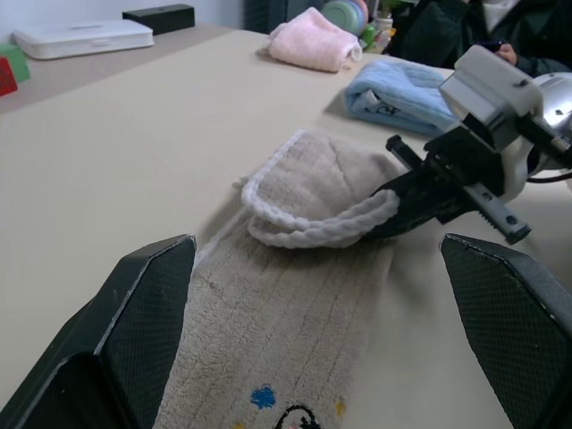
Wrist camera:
Of the point at (181, 224) and the point at (101, 295), which is a longer way from the camera? Reply in plain English.
=> From the camera's viewpoint, the farther of the point at (181, 224) and the point at (101, 295) is the point at (181, 224).
Seen from the camera, which is farther off, the point at (139, 286) or the point at (41, 40)? Reply in plain English.
=> When the point at (139, 286) and the point at (41, 40) are compared by camera distance, the farther is the point at (41, 40).
Camera distance of the point at (415, 98), in cm? A rough figure will do. Reply in plain English.
=> The image puts the point at (415, 98) at a depth of 42 cm.
Say the depth of the point at (358, 197). [cm] A rough figure will do. Reply in plain English.
=> The distance between the lens and the point at (358, 197) is 26 cm.
What depth would a depth sensor at the camera report for the point at (238, 237), in cm? A rough figure will do. Reply in plain English.
=> Measured from the camera, the point at (238, 237) is 24 cm away.
Can you estimate how far the point at (238, 237) is from the point at (139, 286), in cm? A rough figure will do. Reply in plain English.
=> A string stretched from the point at (139, 286) to the point at (238, 237) would measure 17 cm.
